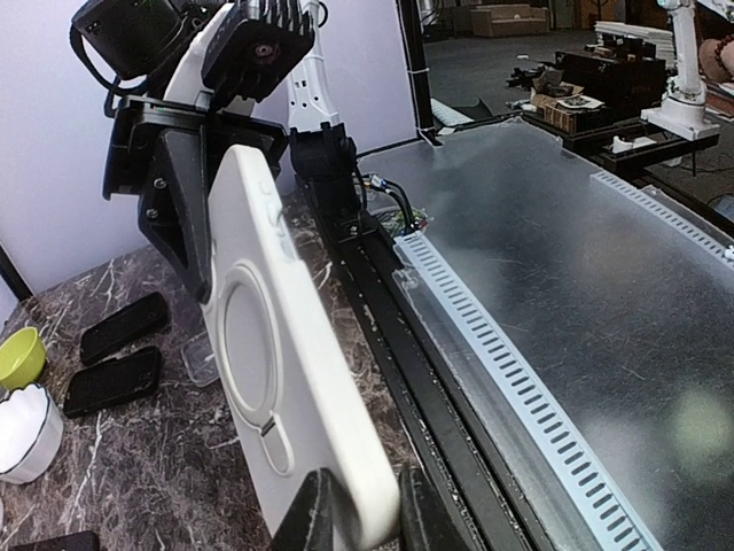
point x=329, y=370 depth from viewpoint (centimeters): 9.7
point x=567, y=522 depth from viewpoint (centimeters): 21.8
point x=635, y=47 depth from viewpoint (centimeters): 253.3
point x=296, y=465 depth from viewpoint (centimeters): 10.2
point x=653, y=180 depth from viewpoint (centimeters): 54.1
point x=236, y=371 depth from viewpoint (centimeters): 14.0
